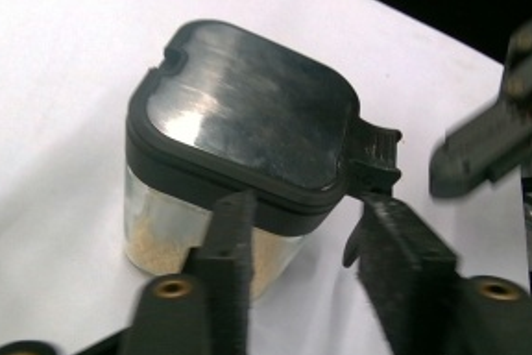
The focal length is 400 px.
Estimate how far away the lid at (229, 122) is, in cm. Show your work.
True size ≈ 7.2 cm
Opposite edges: (142, 83), (348, 175)
Size in the image = √((348 − 142)² + (175 − 83)²) = 226 px
Depth = focal length × true size / size in the image = 400 × 7.2 / 226 = 12.7 cm
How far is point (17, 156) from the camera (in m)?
0.198
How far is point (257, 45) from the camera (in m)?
0.151
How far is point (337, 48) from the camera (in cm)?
33.7
